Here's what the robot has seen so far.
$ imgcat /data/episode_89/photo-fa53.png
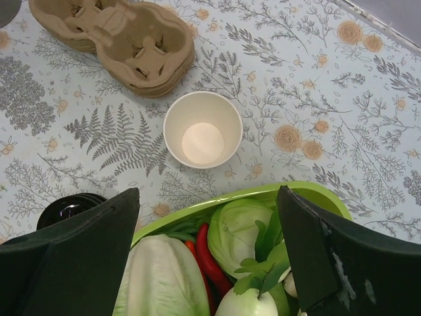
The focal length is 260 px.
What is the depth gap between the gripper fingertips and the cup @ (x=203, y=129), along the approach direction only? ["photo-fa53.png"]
around 19.6 centimetres
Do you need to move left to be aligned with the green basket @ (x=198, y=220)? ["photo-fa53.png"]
yes
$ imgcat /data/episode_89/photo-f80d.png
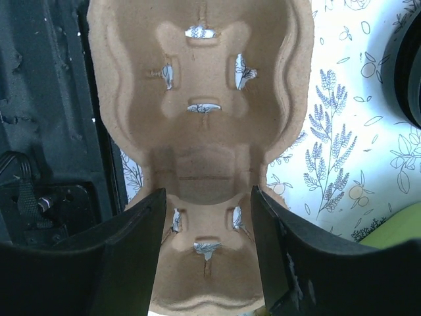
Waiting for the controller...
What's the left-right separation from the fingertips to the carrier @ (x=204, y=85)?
0.3 centimetres left
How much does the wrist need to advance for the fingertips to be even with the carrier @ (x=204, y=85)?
around 6.4 centimetres
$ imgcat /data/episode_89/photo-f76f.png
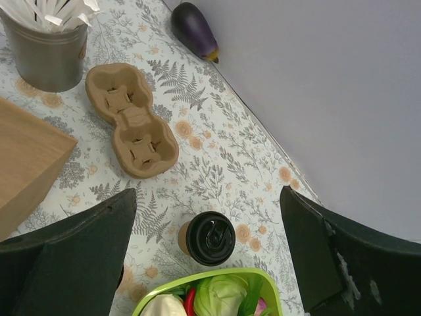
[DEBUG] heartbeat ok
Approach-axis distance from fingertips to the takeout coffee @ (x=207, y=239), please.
around 8.9 centimetres
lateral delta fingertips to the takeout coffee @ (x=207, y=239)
0.4 centimetres left
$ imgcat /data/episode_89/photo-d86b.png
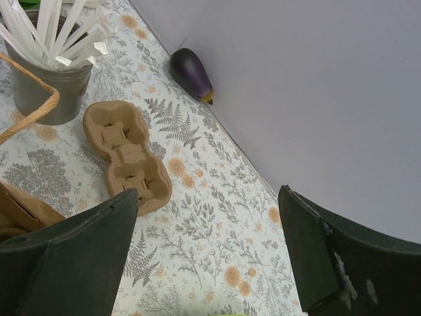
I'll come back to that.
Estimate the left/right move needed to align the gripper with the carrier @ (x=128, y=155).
14.2 centimetres left
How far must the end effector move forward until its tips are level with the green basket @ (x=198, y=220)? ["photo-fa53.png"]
around 6.6 centimetres
